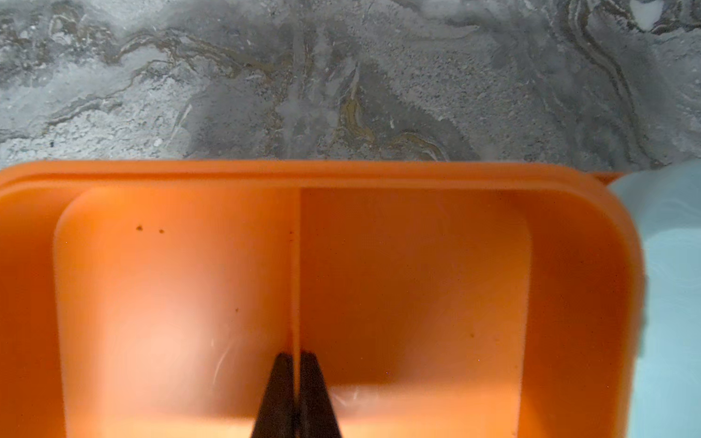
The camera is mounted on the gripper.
- How far back from the lens is the spot at pixel x=302, y=367?
A. 8.8 centimeters
B. 35.8 centimeters
C. 14.0 centimeters
D. 22.4 centimeters
- A
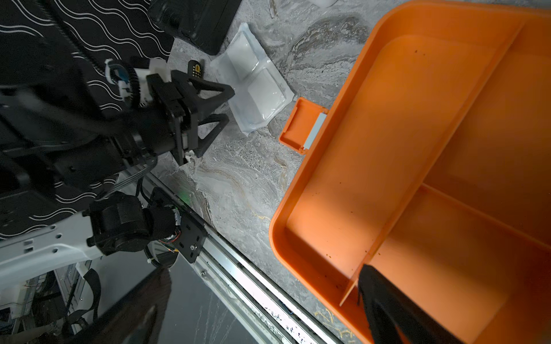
- How far back from the lens is the spot at pixel x=292, y=58?
A. 33.5 centimeters
B. 70.6 centimeters
C. 149.0 centimeters
- A
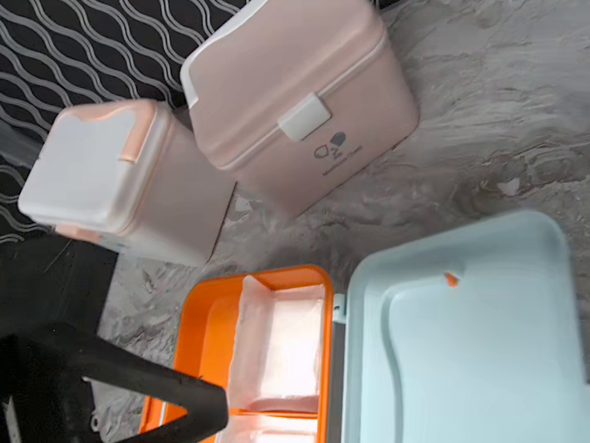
- How far back from the lens is the spot at pixel x=23, y=34?
A. 161.9 centimeters
B. 109.2 centimeters
C. 73.7 centimeters
D. 49.7 centimeters
- C
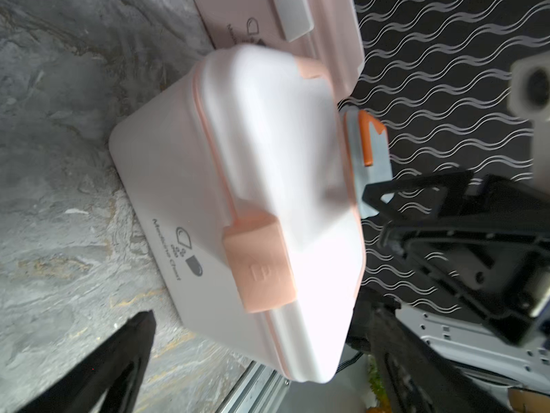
- How far back from the lens is the spot at pixel x=201, y=321?
A. 21.2 centimeters
B. 42.1 centimeters
C. 10.7 centimeters
D. 83.5 centimeters
- A
